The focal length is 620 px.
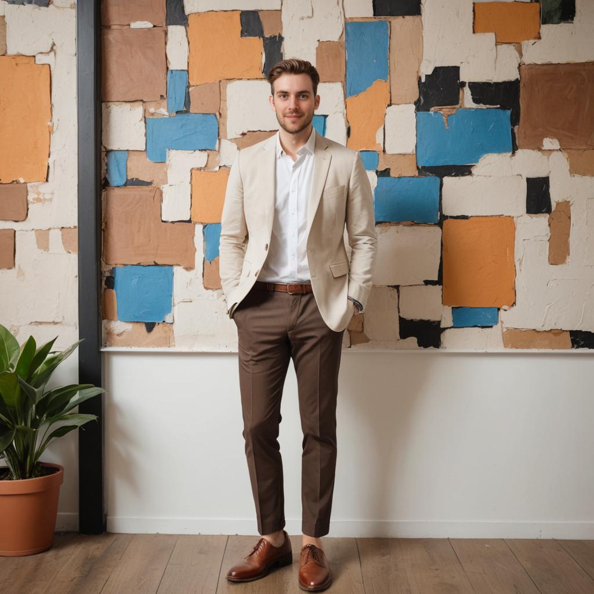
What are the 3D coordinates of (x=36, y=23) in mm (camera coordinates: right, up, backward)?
(-1066, 1118, -2520)

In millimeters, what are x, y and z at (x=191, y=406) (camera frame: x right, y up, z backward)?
(-440, -460, -2578)

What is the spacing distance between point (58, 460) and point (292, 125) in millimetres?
1691

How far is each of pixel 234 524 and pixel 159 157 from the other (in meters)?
1.55

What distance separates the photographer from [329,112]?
2.49m

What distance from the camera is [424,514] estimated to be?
2561 millimetres

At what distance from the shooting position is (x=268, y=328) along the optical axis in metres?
2.15

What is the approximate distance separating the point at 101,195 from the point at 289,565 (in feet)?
5.38

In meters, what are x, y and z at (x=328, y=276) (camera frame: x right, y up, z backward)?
(0.11, 0.07, -2.15)

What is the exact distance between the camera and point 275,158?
218cm

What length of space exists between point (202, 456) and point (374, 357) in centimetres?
83

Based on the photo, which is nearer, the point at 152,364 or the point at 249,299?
the point at 249,299

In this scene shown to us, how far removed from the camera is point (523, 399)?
2.55 meters

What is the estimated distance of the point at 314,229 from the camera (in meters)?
2.14

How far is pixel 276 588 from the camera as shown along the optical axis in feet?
6.98

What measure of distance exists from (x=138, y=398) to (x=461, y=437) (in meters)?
1.35

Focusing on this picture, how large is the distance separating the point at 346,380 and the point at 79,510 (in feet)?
4.04

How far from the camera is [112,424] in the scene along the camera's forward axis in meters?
2.59

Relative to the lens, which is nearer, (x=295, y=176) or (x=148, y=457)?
(x=295, y=176)

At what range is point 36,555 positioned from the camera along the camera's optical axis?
235cm
